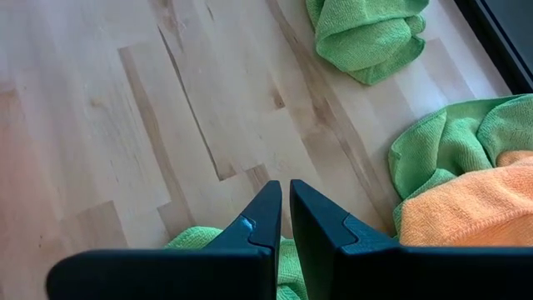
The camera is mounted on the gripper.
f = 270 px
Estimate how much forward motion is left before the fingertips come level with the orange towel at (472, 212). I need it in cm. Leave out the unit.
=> 7.9
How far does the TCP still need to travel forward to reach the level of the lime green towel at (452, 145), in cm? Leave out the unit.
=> 15.6
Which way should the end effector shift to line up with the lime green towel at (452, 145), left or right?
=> right
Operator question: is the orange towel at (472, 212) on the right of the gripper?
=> yes
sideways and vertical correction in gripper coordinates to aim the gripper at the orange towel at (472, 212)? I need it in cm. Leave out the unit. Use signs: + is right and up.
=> 14.8, -6.2
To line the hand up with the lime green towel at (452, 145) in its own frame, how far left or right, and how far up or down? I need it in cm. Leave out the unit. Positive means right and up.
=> 17.7, -3.5
